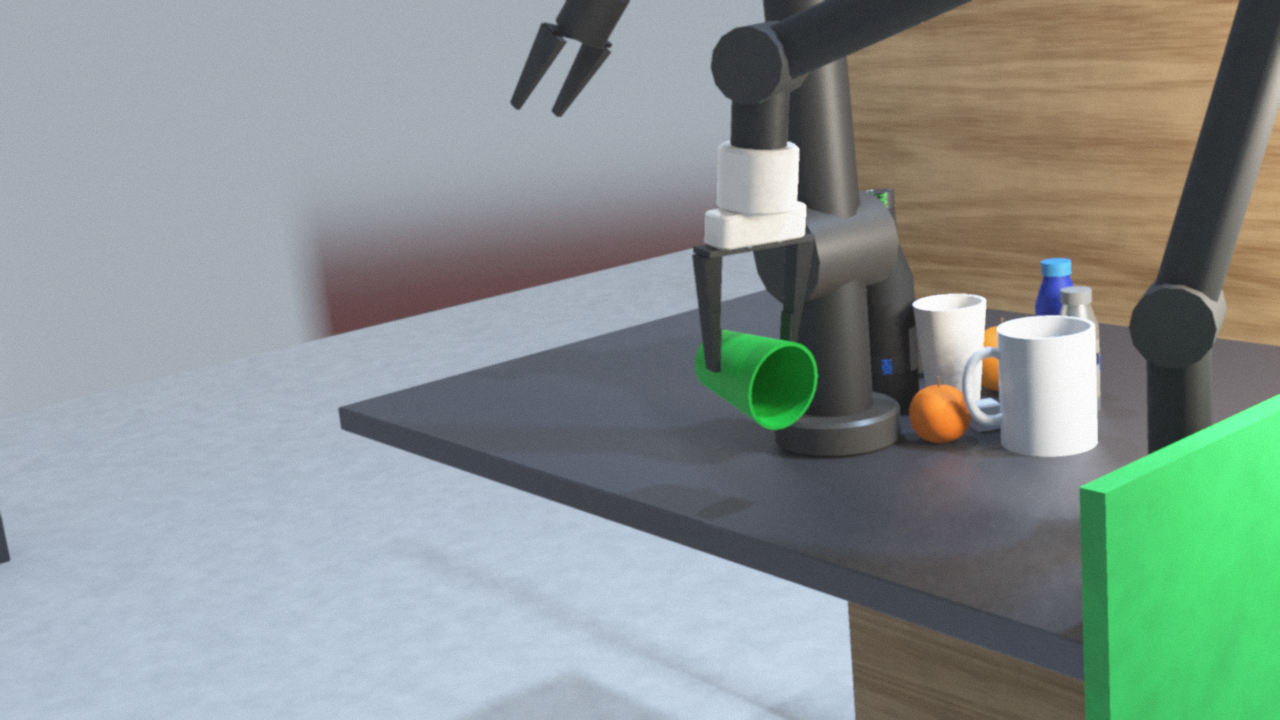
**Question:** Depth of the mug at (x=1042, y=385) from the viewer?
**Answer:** 1.42 metres.

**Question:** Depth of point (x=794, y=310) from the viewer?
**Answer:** 1.37 metres.

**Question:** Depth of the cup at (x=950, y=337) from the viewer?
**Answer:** 1.56 metres.

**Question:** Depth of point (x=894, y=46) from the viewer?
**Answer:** 2.18 metres.

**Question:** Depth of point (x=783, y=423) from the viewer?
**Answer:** 1.35 metres.

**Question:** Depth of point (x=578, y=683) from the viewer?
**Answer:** 2.94 metres.

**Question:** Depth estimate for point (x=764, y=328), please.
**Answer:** 2.05 metres.

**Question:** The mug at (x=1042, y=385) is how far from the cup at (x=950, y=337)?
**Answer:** 0.16 metres.

